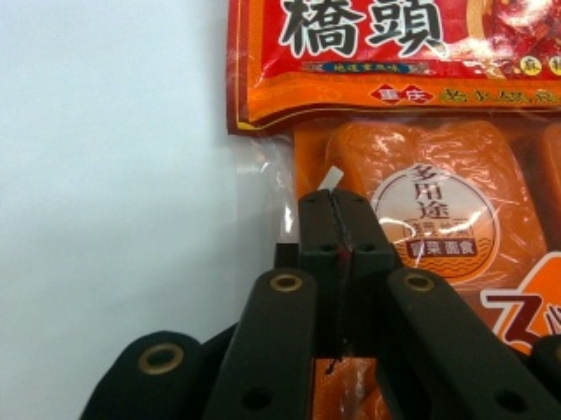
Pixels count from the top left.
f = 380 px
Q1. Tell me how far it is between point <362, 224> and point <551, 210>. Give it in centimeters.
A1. 6.0cm

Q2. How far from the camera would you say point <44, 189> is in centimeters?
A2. 12.8cm

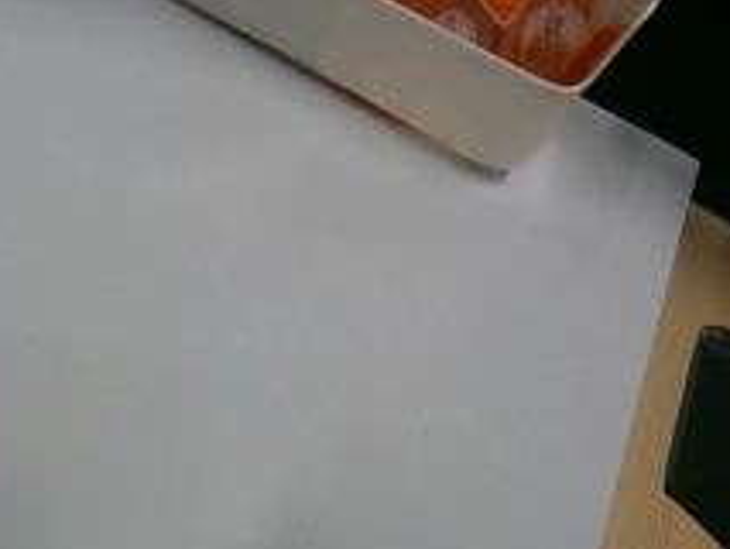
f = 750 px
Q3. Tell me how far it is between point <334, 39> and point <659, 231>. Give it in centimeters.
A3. 19.6cm

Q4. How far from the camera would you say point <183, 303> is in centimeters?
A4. 22.3cm

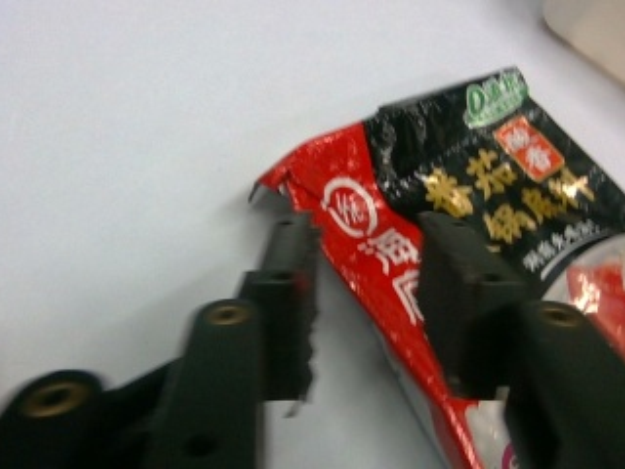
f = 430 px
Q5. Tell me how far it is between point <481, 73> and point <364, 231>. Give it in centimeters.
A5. 15.3cm

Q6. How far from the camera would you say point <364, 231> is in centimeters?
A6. 16.0cm

